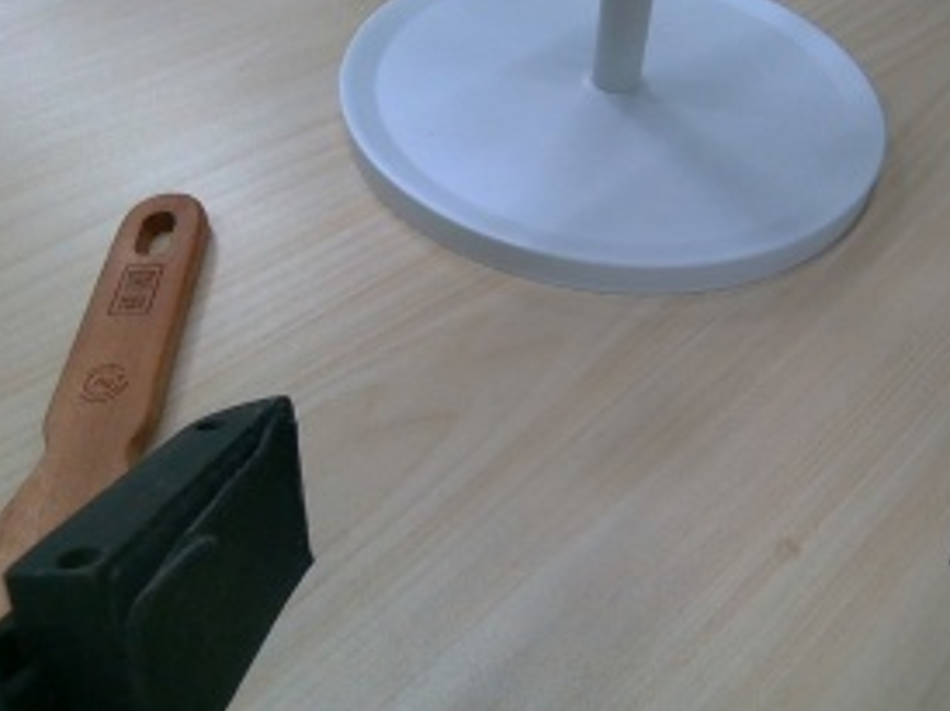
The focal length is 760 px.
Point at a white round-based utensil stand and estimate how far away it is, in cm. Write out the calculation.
Pixel: (625, 143)
Edge pixels: (348, 128), (882, 128)
Apparent span = 882 - 348 = 534 px
True span ~ 19.8 cm
Depth = focal length * true span / apparent span = 760 * 19.8 / 534 = 28.2 cm
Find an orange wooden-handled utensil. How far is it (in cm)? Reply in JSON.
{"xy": [105, 407], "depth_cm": 18.9}
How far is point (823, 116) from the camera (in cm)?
28.8
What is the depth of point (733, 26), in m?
0.323
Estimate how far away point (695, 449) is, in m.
0.205
